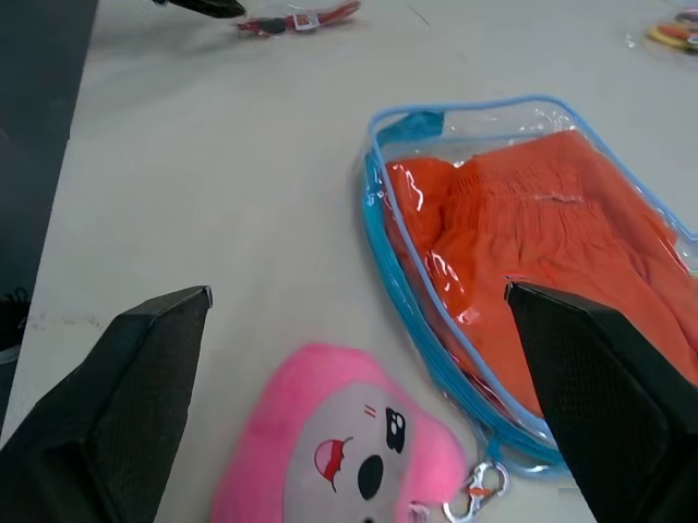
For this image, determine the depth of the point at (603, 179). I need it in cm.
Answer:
That's 26.2 centimetres.
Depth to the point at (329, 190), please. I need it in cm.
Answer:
28.3 centimetres from the camera.
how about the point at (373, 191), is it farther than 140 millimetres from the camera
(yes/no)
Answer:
yes
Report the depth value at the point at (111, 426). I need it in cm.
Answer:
Roughly 5.8 centimetres.
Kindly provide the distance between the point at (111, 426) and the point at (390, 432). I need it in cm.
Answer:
I get 10.9 centimetres.
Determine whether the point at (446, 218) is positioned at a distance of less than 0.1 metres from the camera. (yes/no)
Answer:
no
